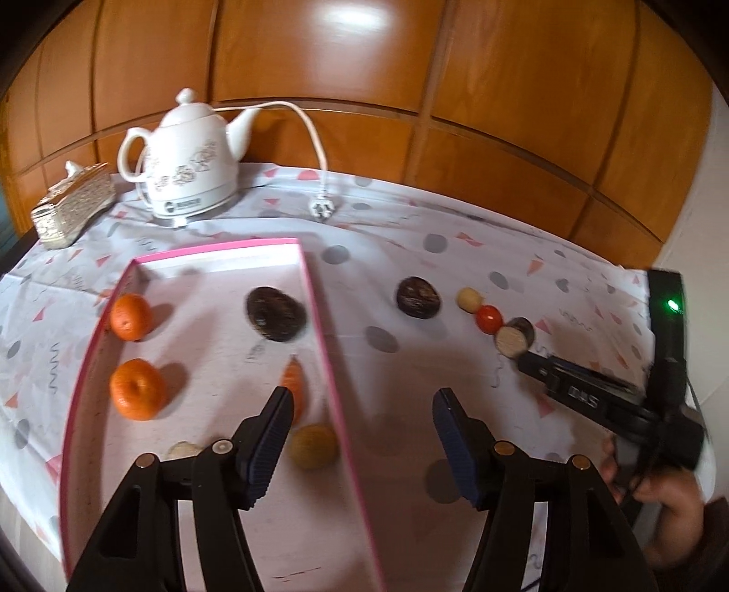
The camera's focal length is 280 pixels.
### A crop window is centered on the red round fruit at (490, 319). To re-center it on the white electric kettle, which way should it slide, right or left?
left

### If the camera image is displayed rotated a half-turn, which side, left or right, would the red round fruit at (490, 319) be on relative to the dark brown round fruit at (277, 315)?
left

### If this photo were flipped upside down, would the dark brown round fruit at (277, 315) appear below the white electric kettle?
no

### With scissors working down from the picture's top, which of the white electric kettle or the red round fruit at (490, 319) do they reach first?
the white electric kettle

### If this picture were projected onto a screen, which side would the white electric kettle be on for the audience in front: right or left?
left

